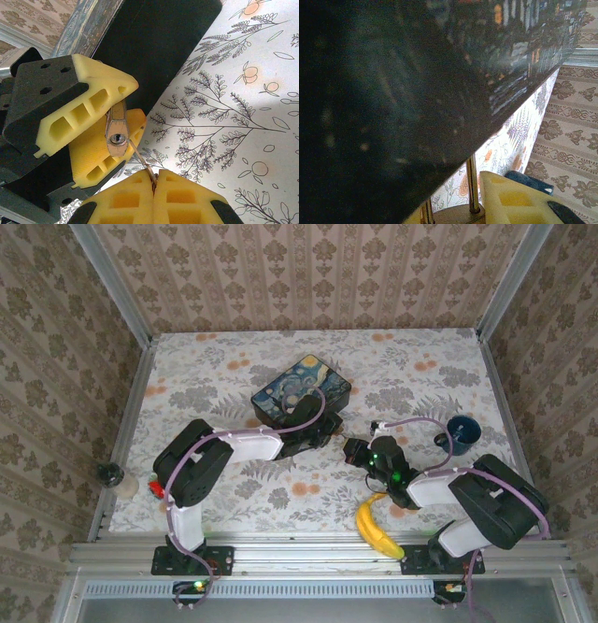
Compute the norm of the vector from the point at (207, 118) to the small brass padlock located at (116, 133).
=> My estimate is 0.084 m.
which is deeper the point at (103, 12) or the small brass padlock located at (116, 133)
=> the point at (103, 12)
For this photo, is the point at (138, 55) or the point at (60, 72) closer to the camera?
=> Looks like the point at (60, 72).
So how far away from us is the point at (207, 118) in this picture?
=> I'd estimate 0.150 m.
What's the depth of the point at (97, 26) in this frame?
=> I'd estimate 0.152 m.
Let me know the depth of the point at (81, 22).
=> I'd estimate 0.196 m.
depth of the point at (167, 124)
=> It's 0.179 m away.
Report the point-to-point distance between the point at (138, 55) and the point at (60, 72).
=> About 0.082 m apart.
